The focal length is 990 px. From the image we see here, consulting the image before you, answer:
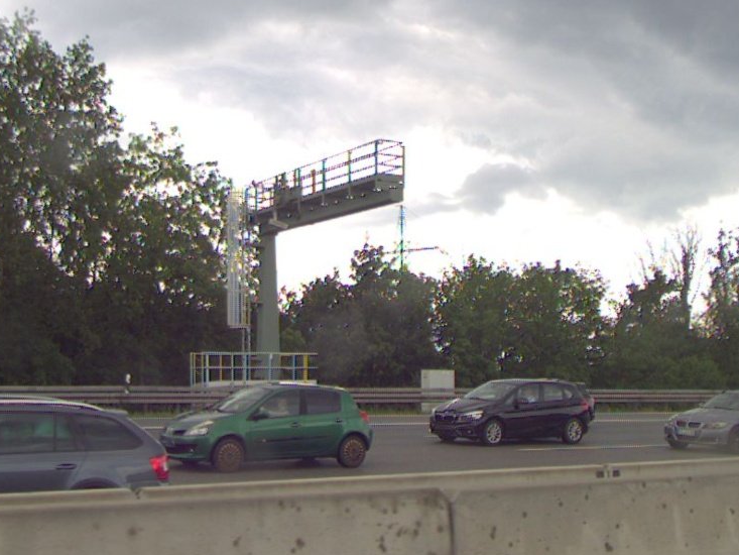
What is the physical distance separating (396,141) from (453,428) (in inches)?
384

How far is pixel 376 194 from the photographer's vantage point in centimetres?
3102

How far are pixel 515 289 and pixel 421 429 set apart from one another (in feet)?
185

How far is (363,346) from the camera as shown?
2987 inches

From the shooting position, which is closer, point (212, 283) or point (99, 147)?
point (99, 147)

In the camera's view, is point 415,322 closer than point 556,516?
No

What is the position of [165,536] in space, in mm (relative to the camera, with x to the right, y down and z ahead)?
(-912, 1108, 4309)

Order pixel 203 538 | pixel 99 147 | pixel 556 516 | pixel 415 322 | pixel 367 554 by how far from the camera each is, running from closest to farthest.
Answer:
pixel 203 538, pixel 367 554, pixel 556 516, pixel 99 147, pixel 415 322

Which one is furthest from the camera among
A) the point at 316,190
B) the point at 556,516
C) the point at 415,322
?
the point at 415,322

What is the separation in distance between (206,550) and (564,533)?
7.39 ft

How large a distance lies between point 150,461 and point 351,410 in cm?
845

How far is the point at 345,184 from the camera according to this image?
31494 millimetres

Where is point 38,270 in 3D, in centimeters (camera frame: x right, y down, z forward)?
(-1832, -40, 5337)

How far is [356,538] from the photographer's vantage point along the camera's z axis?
192 inches

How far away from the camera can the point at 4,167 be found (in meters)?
46.5

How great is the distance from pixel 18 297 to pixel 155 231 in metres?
8.96

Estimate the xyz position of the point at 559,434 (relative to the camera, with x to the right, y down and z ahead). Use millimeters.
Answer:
(4769, 3843, 25767)

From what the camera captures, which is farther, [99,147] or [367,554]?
[99,147]

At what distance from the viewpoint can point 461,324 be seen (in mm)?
78618

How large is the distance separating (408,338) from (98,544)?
7270 centimetres

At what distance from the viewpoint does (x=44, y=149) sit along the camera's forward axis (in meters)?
48.0

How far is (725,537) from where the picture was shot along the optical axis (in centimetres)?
654

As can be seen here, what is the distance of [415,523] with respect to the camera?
5125 mm
